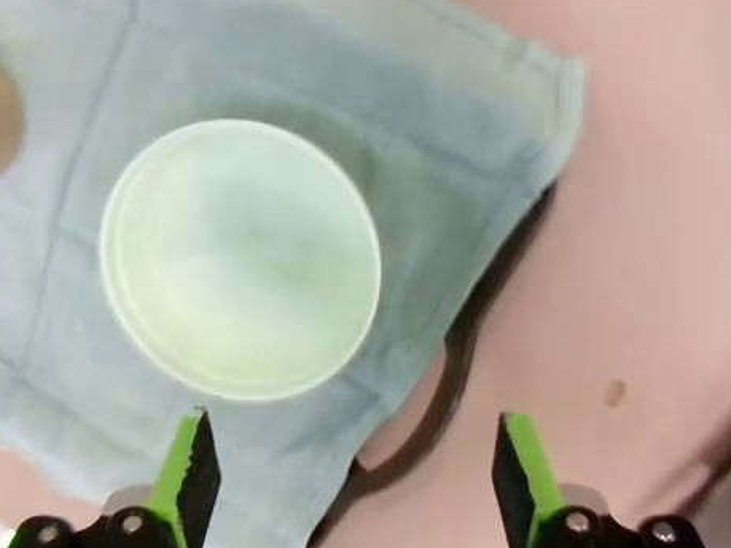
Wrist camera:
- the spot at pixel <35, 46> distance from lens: 245 mm
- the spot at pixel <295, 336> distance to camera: 231 mm
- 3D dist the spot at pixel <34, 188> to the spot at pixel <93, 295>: 66 mm
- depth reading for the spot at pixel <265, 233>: 230 mm
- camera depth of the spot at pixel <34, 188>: 271 mm
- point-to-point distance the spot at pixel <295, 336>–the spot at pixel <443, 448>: 120 mm
